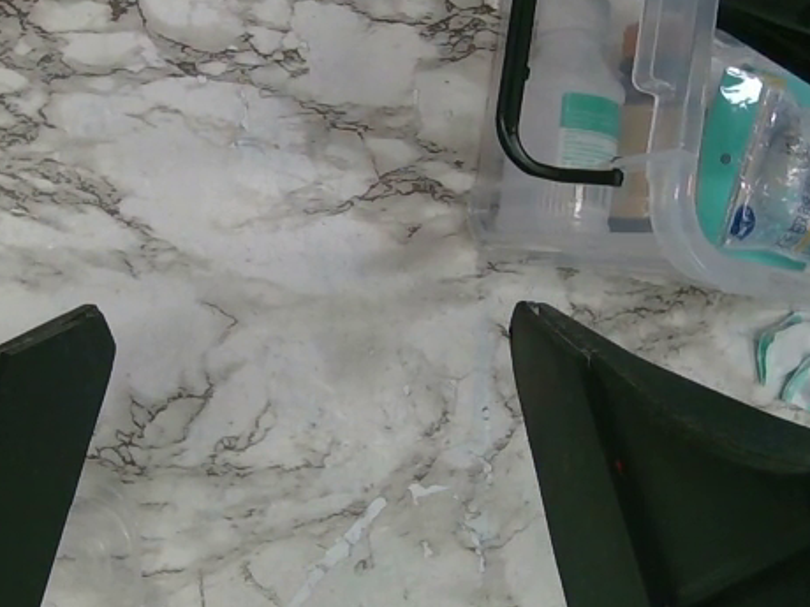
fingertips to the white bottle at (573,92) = 17.0 cm
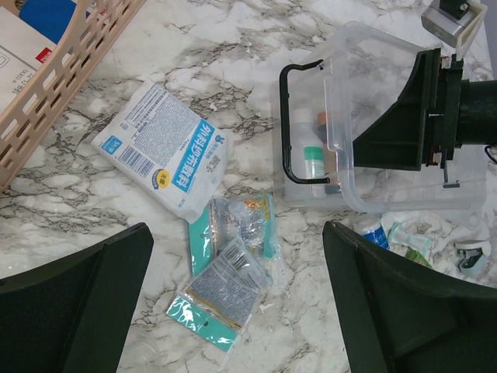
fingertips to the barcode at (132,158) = 15.7 cm
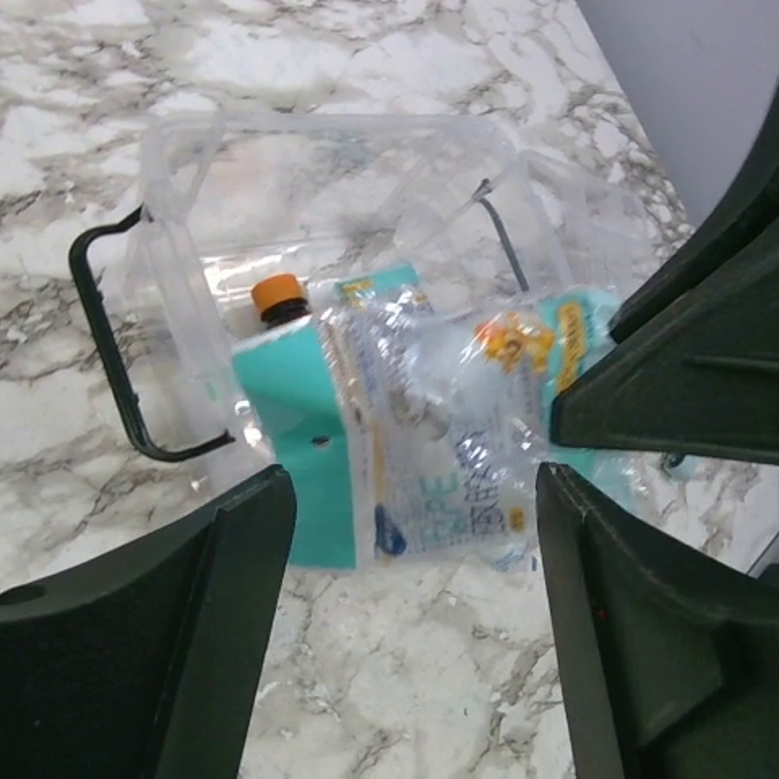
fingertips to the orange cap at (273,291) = 24.6 cm
